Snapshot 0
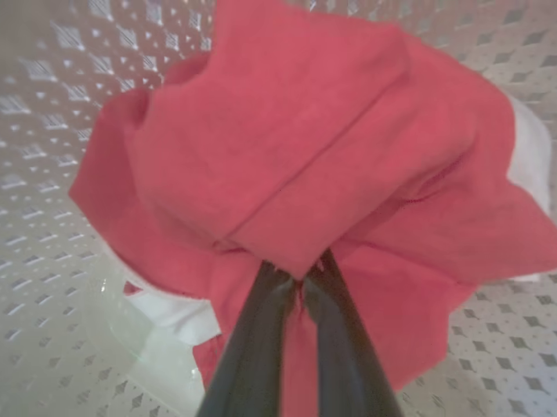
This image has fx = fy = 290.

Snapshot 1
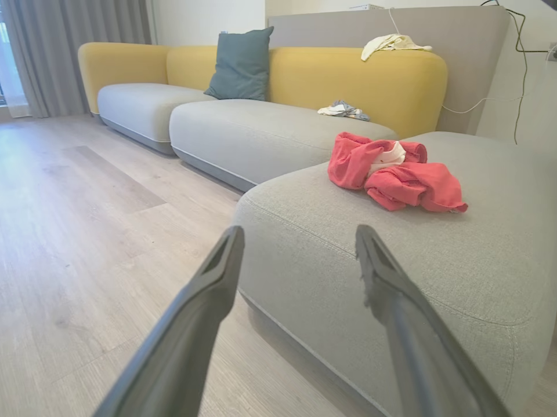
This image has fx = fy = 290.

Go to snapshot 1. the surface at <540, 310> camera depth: 32.3cm
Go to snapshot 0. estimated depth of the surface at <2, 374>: 12.9cm
